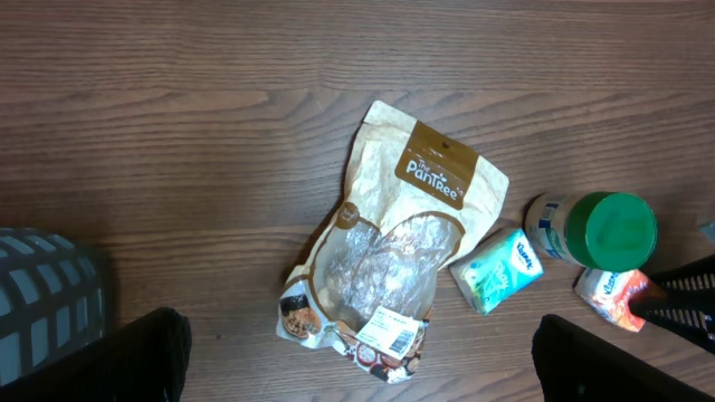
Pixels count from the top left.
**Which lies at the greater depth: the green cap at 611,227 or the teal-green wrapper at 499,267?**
In terms of distance to the camera, between the green cap at 611,227 and the teal-green wrapper at 499,267 the larger belongs to the teal-green wrapper.

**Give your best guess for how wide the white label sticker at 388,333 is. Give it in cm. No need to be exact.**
To fit around the white label sticker at 388,333, the fingers should spread 4 cm.

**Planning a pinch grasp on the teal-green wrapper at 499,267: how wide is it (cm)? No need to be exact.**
For the teal-green wrapper at 499,267, the width is 5 cm.

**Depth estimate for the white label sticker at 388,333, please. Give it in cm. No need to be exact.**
The z-distance from the camera to the white label sticker at 388,333 is 31 cm.

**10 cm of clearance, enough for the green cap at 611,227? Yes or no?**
Yes

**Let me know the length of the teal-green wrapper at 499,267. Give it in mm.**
Tip to tip, the teal-green wrapper at 499,267 measures about 77 mm.

